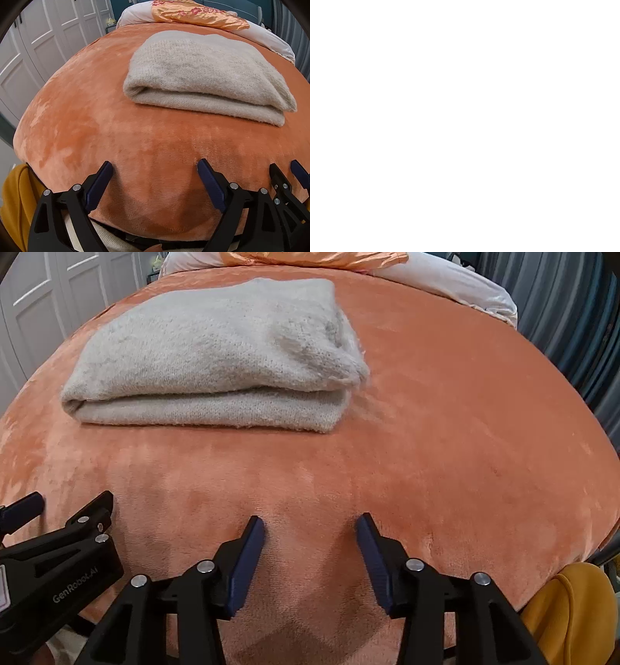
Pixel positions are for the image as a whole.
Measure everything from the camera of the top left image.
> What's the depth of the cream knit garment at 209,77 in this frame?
Somewhere near 10.6 centimeters.
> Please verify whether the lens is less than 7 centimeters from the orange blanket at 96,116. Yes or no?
No
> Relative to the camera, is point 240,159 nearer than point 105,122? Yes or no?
Yes
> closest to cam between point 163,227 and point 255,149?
Point 163,227, I think.
